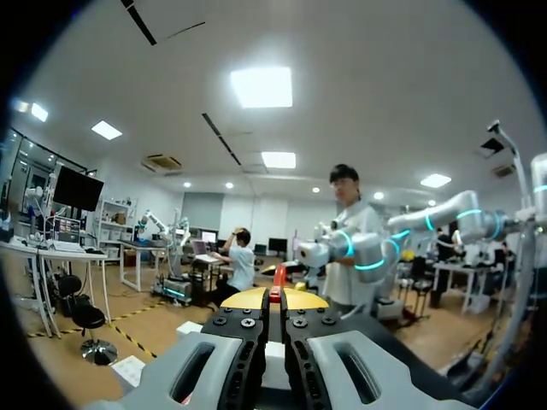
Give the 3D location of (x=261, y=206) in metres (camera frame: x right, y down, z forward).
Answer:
(-0.473, -0.146, 5.138)

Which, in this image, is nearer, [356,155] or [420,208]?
[356,155]

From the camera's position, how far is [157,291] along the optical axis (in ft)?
7.117

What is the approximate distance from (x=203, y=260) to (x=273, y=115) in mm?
2125

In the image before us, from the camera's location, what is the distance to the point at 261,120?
86.92 inches

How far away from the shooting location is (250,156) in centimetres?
333.1

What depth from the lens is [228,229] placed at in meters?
5.107

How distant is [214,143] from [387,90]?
8.891 feet

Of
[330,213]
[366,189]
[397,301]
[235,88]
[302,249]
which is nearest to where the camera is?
[302,249]

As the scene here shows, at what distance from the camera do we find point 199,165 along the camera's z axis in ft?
12.326

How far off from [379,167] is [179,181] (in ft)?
16.416

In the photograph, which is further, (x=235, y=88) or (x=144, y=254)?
(x=144, y=254)

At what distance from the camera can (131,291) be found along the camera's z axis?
192.5 cm

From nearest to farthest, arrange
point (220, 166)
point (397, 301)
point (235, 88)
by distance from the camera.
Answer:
point (235, 88), point (397, 301), point (220, 166)

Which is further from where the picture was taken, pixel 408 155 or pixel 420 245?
pixel 420 245

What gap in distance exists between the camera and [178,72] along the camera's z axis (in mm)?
1245

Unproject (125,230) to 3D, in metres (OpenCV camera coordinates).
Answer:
(-3.993, 0.491, 3.478)

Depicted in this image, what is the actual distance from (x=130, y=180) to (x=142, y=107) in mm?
2901

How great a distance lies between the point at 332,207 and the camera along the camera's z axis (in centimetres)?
507.5

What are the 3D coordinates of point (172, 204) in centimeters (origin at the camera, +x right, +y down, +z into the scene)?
(-348.7, -22.8, 526.9)

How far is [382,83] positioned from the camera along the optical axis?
4.197 feet

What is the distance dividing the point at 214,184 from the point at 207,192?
711 mm

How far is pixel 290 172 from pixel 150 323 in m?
3.752
